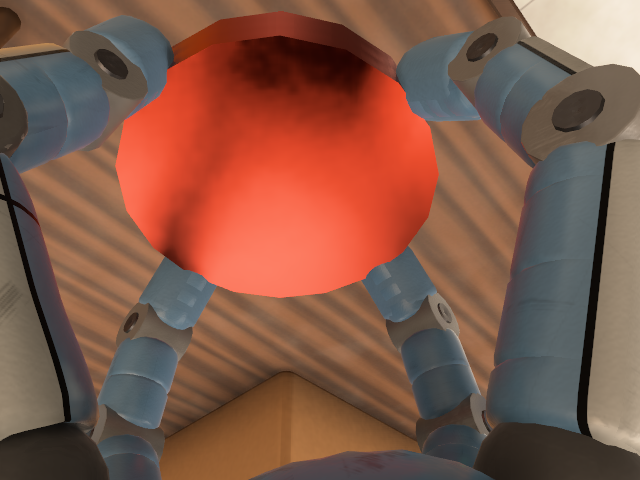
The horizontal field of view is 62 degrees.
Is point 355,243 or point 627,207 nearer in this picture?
point 627,207

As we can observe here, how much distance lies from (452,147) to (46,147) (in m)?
0.263

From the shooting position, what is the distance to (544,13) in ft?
3.172

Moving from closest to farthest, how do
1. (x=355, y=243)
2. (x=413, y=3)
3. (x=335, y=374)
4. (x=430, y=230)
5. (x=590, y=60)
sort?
(x=355, y=243)
(x=413, y=3)
(x=430, y=230)
(x=335, y=374)
(x=590, y=60)

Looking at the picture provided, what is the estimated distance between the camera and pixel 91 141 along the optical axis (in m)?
0.081

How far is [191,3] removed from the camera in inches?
9.69

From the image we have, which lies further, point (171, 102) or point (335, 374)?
point (335, 374)

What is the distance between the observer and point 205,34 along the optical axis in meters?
0.101

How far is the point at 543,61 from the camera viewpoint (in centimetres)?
7.4

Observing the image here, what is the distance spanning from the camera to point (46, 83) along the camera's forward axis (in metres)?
0.069

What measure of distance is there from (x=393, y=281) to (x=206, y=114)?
0.061 metres

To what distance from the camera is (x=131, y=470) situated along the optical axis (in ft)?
0.332

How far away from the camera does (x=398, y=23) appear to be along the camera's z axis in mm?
255

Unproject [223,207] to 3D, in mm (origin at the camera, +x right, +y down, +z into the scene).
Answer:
(-22, -7, 120)

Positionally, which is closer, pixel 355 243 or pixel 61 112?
pixel 61 112

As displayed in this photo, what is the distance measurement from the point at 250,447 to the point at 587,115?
0.411 m

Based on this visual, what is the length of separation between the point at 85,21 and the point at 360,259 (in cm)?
20.0

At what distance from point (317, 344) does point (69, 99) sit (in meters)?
0.372

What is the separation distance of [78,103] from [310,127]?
4.6 cm

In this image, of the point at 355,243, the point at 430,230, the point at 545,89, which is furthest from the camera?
the point at 430,230

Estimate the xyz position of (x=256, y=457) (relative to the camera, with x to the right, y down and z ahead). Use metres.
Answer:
(-0.049, 0.168, 0.410)

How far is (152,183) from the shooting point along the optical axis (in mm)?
115

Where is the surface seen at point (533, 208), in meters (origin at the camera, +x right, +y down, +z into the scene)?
(0.024, -0.004, 0.061)
